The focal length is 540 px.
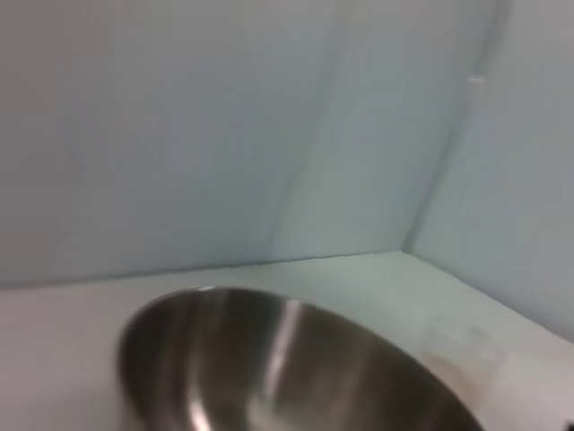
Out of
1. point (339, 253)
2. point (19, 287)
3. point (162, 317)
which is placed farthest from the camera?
point (339, 253)

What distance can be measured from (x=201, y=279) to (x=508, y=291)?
584 mm

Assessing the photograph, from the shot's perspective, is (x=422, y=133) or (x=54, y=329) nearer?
(x=54, y=329)

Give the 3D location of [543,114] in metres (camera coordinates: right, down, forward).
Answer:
(0.424, -0.167, 0.889)

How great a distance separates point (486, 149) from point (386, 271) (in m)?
0.28

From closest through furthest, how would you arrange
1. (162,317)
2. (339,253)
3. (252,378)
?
1. (162,317)
2. (252,378)
3. (339,253)

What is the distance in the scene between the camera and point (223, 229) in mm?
618

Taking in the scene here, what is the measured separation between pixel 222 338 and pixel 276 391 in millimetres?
59

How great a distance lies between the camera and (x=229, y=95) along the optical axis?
0.53 metres

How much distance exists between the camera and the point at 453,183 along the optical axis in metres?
0.98

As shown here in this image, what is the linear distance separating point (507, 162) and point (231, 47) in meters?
0.60

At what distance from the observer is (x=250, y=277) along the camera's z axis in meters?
0.65

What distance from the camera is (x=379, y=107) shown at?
2.437ft

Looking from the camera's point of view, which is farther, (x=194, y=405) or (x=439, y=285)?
(x=439, y=285)

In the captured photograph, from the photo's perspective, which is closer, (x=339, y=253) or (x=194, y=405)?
(x=194, y=405)

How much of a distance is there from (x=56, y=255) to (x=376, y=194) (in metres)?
0.51

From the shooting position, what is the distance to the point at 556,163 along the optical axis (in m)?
0.88

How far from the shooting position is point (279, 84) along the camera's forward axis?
576mm

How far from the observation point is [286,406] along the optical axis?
0.41m

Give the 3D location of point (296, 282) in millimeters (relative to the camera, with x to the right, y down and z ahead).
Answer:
(19, 81, 687)

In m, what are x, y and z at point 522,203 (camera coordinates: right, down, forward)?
(0.401, -0.024, 0.916)

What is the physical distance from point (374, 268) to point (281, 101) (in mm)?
365

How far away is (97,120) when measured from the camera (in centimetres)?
44.3
